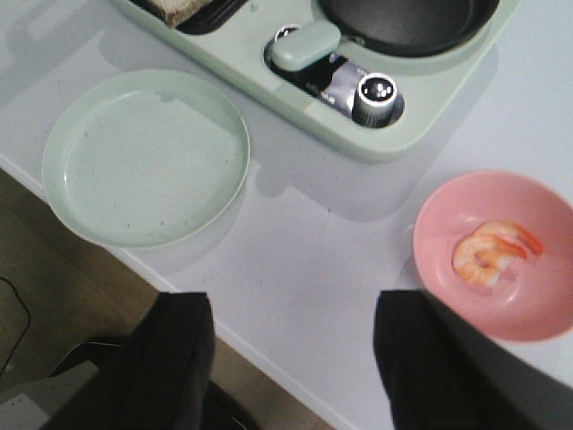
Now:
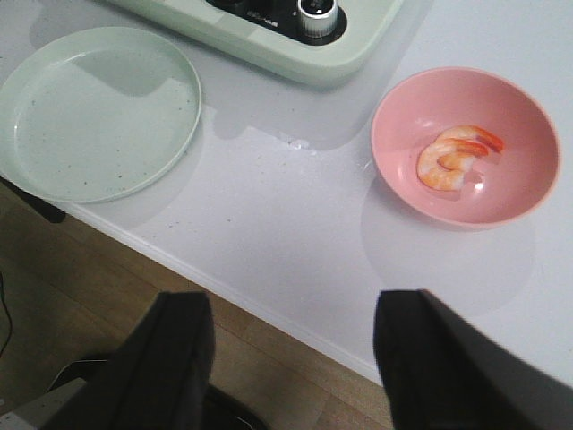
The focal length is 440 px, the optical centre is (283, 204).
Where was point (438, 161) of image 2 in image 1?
[475, 255]
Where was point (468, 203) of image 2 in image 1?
[498, 304]
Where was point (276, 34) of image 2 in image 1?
[331, 110]
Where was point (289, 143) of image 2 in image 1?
[329, 211]
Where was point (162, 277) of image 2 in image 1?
hidden
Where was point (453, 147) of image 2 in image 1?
[492, 244]
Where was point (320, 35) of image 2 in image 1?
[376, 119]
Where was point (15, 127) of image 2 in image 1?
[68, 158]
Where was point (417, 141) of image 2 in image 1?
[456, 231]
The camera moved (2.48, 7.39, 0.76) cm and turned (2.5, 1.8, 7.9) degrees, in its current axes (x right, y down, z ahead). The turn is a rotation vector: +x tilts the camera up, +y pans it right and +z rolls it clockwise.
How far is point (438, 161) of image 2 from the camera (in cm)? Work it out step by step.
In image 1: (475, 255)
Lens distortion: small
Corrected for the turn = (475, 255) rotated by (-2.5, -1.8, -7.9) degrees = (466, 248)
Parallax in y = 248 − 161 = 87 px
Pixels from centre = 248 − 204 = 44 px
Depth = (focal length × move down − pixels from centre × move ahead) ÷ parallax = (440 × 7.39 − 44 × 0.76) ÷ 87 = (3251.6 − 33.44) ÷ 87 = 3218.16 ÷ 87 = 37.0 cm
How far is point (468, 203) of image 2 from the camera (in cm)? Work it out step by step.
In image 1: (498, 304)
Lens distortion: small
Corrected for the turn = (498, 304) rotated by (-2.5, -1.8, -7.9) degrees = (496, 293)
Parallax in y = 293 − 203 = 90 px
Pixels from centre = 293 − 204 = 89 px
Depth = (focal length × move down − pixels from centre × move ahead) ÷ parallax = (440 × 7.39 − 89 × 0.76) ÷ 90 = (3251.6 − 67.64) ÷ 90 = 3183.96 ÷ 90 = 35.4 cm
